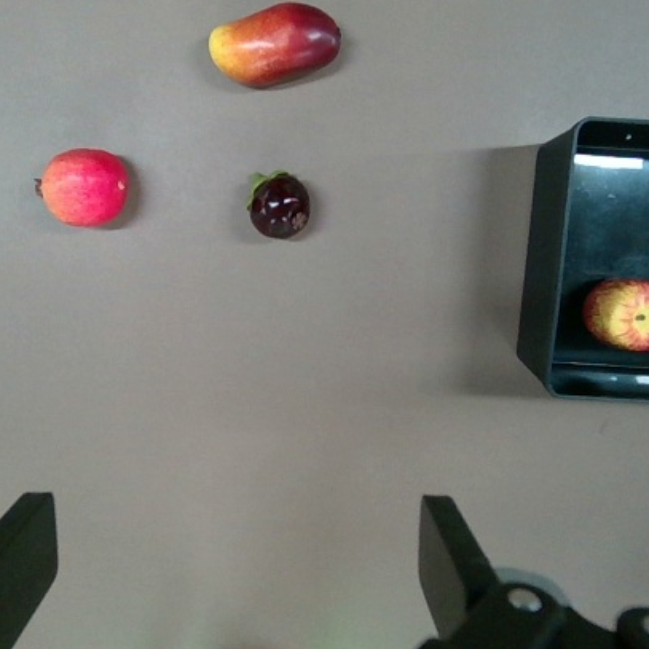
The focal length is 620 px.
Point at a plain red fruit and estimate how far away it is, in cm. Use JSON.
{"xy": [85, 182], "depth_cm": 56.5}
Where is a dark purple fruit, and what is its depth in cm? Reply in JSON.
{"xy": [279, 200], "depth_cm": 57.9}
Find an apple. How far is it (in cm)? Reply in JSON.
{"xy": [630, 314], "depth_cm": 56.7}
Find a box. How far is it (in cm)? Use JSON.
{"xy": [613, 214], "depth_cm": 61.9}
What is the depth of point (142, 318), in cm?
64.9
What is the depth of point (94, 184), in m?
0.569
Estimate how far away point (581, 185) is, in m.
0.615
